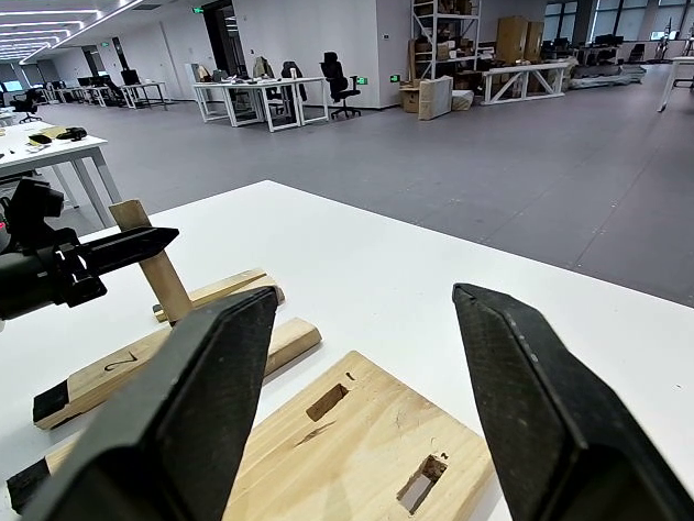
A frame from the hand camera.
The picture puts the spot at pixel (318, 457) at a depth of 21 cm.
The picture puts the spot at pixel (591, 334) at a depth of 31 cm.
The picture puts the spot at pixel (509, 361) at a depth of 6 cm.
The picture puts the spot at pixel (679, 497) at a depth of 4 cm.
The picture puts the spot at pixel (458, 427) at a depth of 22 cm.
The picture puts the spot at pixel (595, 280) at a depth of 38 cm.
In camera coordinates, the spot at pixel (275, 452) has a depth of 22 cm.
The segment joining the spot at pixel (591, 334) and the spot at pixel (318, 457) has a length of 28 cm.
